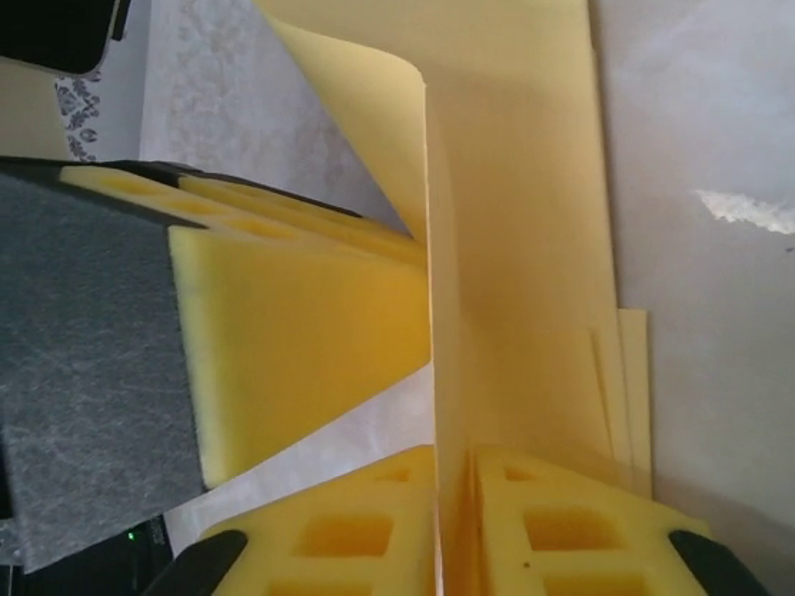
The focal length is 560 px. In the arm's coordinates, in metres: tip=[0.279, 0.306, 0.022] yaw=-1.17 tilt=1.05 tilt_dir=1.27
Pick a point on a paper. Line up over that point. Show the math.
Paper: at (515, 196)
Spot straight below the gripper: (461, 471)
Gap right in the picture ≈ 0.006 m
Gap up in the picture ≈ 0.047 m
Picture right, in the arm's axes = (cos(yaw), sin(yaw)) = (cos(-1.17), sin(-1.17)) = (0.390, -0.921)
Picture up, in the arm's axes = (-sin(yaw), cos(yaw)) = (0.921, 0.390)
Move = gap right × picture right + gap up × picture up = 0.006 × (0.390, -0.921) + 0.047 × (0.921, 0.390) = (0.046, 0.013) m
New position = tip + move = (0.279, 0.306) + (0.046, 0.013) = (0.325, 0.319) m
Distance to move = √(0.046² + 0.013²) = 0.048 m
Already lined up (within 0.02 m)? 0.048 ≥ 0.02, so no
